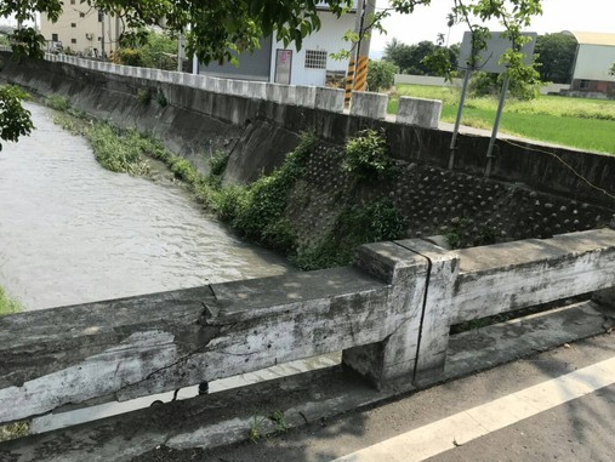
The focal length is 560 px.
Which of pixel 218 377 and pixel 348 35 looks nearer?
pixel 218 377

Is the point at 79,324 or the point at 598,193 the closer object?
the point at 79,324

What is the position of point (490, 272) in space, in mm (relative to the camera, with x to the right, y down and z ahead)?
(1054, 238, 3263)

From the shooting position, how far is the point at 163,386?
2.37 metres

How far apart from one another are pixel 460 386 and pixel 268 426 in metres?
1.16

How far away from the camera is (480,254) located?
3.51m

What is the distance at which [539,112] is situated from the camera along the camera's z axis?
28.3 meters

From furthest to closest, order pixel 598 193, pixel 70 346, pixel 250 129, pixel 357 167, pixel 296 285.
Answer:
pixel 250 129 > pixel 357 167 > pixel 598 193 > pixel 296 285 > pixel 70 346

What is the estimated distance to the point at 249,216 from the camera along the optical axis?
38.3 ft

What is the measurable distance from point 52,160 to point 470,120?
13.3 metres

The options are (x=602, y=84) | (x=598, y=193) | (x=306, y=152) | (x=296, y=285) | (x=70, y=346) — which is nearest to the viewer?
(x=70, y=346)

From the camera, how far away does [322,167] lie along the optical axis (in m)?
11.2

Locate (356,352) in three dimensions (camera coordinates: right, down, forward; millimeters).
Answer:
(268, 672, 3126)

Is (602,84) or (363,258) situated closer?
(363,258)

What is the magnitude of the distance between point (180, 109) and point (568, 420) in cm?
1957

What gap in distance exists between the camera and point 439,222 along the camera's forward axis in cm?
844

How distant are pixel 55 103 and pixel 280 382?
33176mm

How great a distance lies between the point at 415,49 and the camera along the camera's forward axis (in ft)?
234

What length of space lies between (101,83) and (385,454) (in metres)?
31.1

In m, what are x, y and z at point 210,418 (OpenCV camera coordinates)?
(-0.46, 0.89, 2.65)

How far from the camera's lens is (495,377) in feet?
10.8

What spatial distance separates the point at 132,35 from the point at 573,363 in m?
5.24

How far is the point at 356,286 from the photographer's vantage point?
2.82 m
